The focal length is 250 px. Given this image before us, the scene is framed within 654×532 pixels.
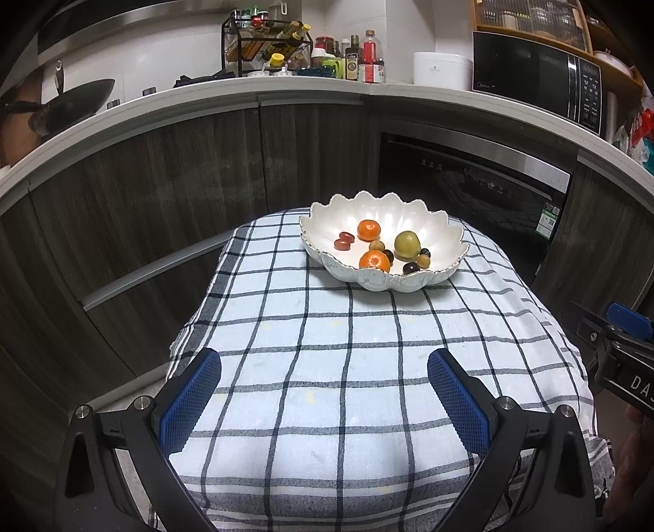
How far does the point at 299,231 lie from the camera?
512mm

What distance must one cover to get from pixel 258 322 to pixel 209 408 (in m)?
0.133

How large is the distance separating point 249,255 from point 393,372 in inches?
12.40

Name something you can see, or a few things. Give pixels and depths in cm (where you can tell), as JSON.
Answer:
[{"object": "blue-and-white checked cloth", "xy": [347, 360], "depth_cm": 27.5}, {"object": "pale kitchen counter", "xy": [286, 88], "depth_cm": 47.9}, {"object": "black microwave", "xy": [535, 78]}, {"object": "white rice cooker", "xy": [441, 68]}, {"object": "yellow-green round fruit", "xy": [407, 244], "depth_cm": 39.9}, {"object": "white scalloped bowl", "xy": [445, 235], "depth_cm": 42.2}]

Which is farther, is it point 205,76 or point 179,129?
point 205,76

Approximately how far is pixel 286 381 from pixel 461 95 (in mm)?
691

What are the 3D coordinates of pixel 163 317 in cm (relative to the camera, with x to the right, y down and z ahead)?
(-44.8, 11.0, 59.5)

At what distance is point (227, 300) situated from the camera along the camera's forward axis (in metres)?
0.349

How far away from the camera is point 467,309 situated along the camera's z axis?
330 millimetres

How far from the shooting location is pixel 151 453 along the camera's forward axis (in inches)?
1.71

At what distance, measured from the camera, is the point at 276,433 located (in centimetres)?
20.4

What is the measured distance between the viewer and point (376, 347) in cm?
29.0

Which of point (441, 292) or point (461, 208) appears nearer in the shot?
point (441, 292)

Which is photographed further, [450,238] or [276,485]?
[450,238]

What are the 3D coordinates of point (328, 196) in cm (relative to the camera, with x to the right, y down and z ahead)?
(1.5, -26.1, 77.7)

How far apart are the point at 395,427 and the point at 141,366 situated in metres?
0.767

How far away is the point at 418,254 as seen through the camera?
407mm

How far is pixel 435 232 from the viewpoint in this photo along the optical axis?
17.52 inches
